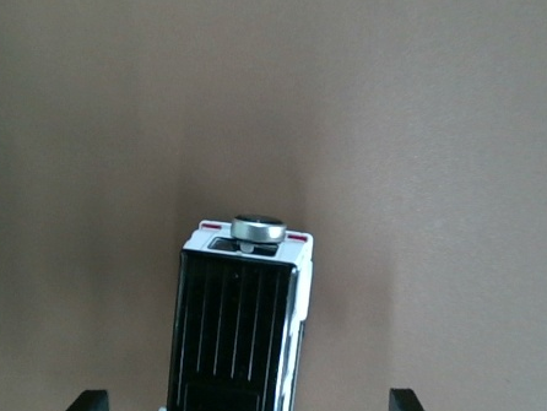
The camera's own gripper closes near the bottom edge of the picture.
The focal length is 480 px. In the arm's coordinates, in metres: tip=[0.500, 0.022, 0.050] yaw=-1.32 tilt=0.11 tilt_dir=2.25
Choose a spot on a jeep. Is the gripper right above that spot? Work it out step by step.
Jeep: at (239, 368)
Spot straight below the gripper: (253, 388)
Gap right in the image: about -0.005 m
Gap up in the image: about 0.006 m
Image right, in the arm's axes = (cos(yaw), sin(yaw)) = (cos(-1.32), sin(-1.32)) = (0.248, -0.969)
Image up, in the arm's axes = (-sin(yaw), cos(yaw)) = (0.969, 0.248)
Move = gap right * image right + gap up * image up = -0.005 * (0.248, -0.969) + 0.006 * (0.969, 0.248) = (0.005, 0.006) m
New position = tip + move = (0.500, 0.022) + (0.005, 0.006) = (0.505, 0.028) m
Distance to move = sqrt(0.005^2 + 0.006^2) = 0.008 m
Lined up (within 0.02 m)? 0.008 < 0.02, so yes
